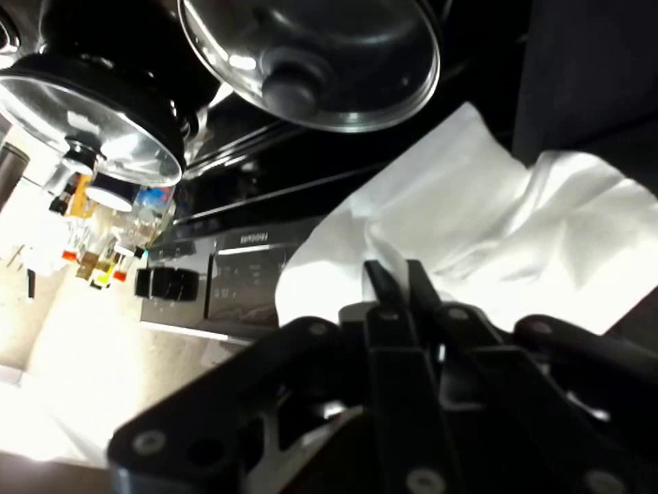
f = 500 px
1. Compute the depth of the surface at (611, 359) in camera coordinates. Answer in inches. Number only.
4.4
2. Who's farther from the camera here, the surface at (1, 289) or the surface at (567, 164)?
surface at (1, 289)
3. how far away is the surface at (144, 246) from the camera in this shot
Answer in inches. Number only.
36.7
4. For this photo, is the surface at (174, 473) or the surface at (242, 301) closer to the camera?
surface at (174, 473)
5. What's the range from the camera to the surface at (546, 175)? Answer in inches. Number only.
7.1
